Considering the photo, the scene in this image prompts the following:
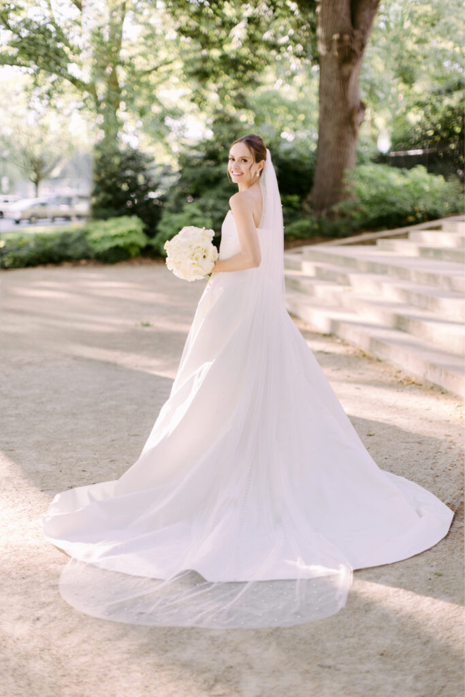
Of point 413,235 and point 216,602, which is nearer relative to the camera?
point 216,602

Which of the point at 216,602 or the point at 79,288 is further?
the point at 79,288

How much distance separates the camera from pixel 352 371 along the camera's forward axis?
722cm

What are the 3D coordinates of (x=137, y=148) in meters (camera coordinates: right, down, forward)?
(-2.56, -5.39, 18.11)

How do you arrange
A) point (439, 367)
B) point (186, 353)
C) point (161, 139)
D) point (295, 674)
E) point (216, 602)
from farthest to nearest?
1. point (161, 139)
2. point (439, 367)
3. point (186, 353)
4. point (216, 602)
5. point (295, 674)

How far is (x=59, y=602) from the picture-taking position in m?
2.99

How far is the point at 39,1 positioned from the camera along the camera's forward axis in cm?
1730

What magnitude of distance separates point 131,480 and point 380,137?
37.2 m

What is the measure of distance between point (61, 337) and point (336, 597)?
22.0ft

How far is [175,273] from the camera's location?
3.86m

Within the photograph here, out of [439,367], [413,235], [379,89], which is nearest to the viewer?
[439,367]

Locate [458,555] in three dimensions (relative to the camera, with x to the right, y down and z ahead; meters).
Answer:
(1.16, 1.06, 3.46)

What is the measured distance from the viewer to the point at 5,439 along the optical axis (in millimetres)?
5156

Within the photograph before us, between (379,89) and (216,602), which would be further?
(379,89)

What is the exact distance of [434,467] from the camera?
4652 millimetres

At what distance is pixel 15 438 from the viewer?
5.17 meters

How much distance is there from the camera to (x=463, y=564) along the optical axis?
11.0ft

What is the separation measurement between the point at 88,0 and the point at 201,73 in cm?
337

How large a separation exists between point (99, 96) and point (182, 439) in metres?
16.9

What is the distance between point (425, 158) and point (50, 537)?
56.0ft

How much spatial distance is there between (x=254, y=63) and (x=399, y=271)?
1075cm

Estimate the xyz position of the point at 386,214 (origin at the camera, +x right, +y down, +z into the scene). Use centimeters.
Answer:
(342, -299, 1497)

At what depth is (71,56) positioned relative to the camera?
17484 mm
